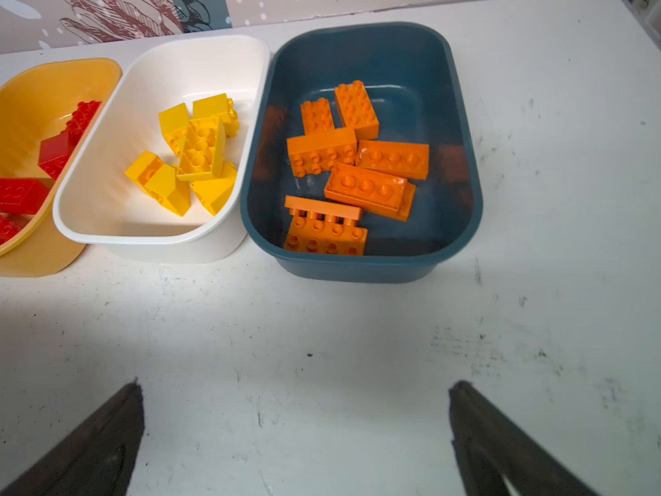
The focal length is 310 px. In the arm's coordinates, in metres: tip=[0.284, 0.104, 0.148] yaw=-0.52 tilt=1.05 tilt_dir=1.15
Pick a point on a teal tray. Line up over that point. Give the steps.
Teal tray: pixel (429, 69)
Spot straight below the gripper: (332, 420)
Offset right in the picture ≈ 0.114 m
Offset up in the picture ≈ 0.273 m
Picture right, in the arm's axes = (cos(yaw), sin(yaw)) = (cos(-0.52), sin(-0.52)) = (0.868, -0.497)
Picture up, in the arm's axes = (-sin(yaw), cos(yaw)) = (0.497, 0.868)
Move = offset right × picture right + offset up × picture up = 0.114 × (0.868, -0.497) + 0.273 × (0.497, 0.868) = (0.235, 0.180) m
Goal = tip + move = (0.284, 0.104) + (0.235, 0.180) = (0.519, 0.284) m
Length of the move = √(0.235² + 0.180²) = 0.296 m
Already lined up (within 0.02 m)? 0.296 ≥ 0.02, so no
